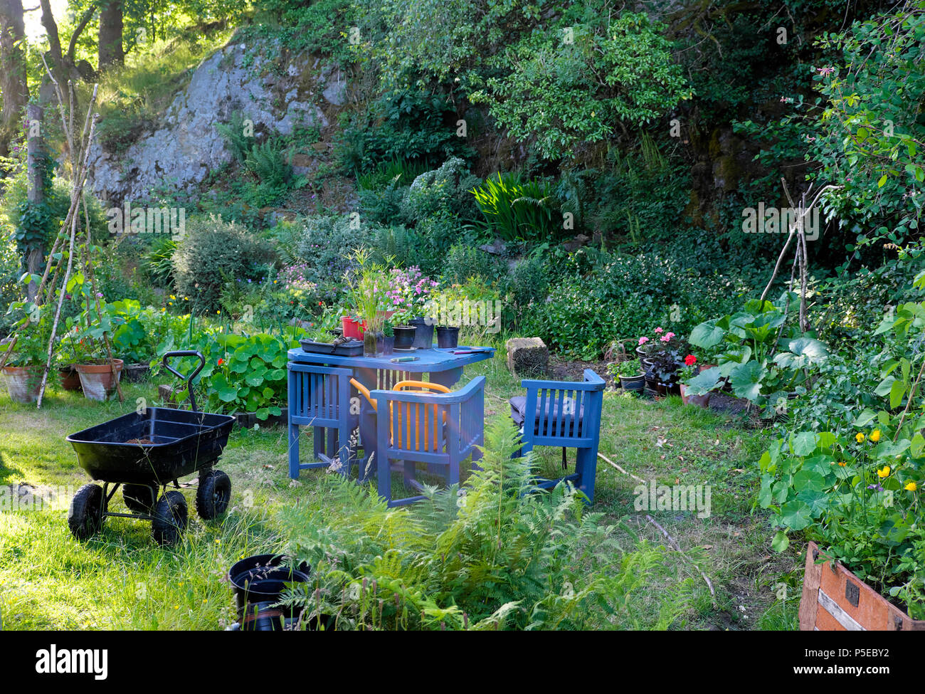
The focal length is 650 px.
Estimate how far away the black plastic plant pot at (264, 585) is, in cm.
221.3
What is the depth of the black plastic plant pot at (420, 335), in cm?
466.8
